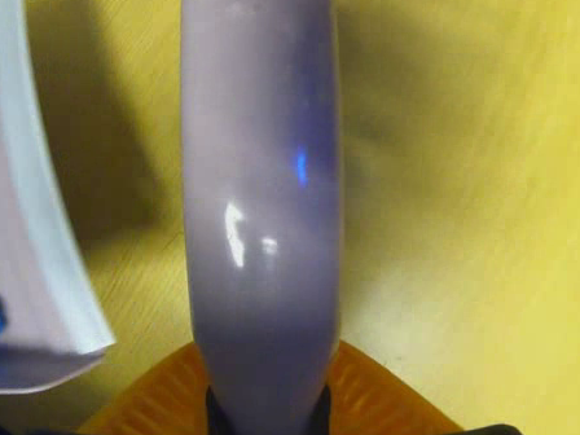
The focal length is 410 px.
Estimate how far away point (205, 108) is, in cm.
9.1
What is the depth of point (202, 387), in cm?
9.9
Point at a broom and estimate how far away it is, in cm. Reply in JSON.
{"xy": [260, 167], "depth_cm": 8.7}
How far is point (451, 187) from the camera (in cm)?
18.9
